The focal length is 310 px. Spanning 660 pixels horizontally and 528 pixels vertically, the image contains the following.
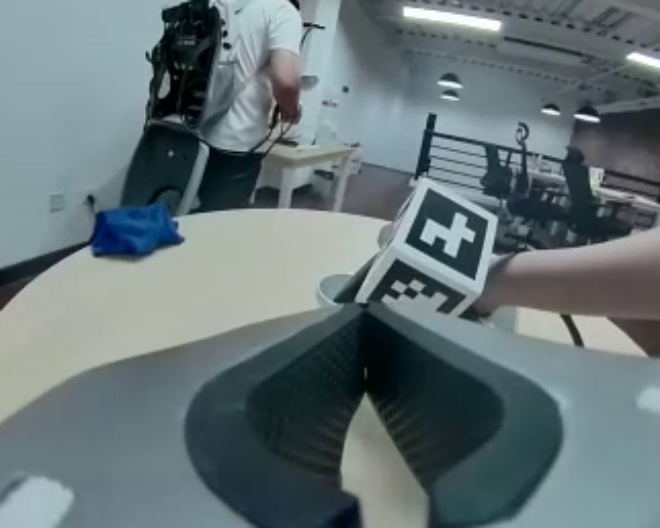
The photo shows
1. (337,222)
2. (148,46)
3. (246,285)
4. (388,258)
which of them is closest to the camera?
(388,258)

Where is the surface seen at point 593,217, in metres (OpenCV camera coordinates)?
(2.392, -0.258, 2.256)

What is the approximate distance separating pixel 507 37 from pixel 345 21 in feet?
7.721

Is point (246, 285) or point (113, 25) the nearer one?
point (246, 285)

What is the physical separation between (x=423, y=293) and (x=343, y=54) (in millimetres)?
4131

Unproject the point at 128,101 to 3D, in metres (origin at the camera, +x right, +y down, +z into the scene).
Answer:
(-1.141, -0.799, 1.395)

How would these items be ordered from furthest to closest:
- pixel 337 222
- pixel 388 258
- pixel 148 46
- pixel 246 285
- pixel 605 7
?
1. pixel 605 7
2. pixel 148 46
3. pixel 337 222
4. pixel 246 285
5. pixel 388 258

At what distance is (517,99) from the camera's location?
12.002 ft

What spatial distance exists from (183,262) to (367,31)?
4.692 meters

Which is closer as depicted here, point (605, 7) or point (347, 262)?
point (347, 262)

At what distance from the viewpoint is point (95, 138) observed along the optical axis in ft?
4.388

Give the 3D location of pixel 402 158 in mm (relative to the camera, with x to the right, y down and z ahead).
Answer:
(1183, -1688, 4731)

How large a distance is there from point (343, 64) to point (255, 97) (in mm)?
3181

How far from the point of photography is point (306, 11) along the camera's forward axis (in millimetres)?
2157

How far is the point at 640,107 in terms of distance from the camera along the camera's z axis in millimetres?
2948

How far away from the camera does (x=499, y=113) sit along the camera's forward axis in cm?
386.3

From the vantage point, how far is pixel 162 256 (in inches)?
21.27

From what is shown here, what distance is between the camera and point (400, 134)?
4536mm

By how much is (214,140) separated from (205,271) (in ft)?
2.266

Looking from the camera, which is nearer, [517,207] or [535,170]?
[517,207]

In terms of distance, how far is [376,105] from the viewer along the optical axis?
443.8 centimetres

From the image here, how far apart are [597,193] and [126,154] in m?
3.980

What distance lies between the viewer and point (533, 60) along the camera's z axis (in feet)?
10.663
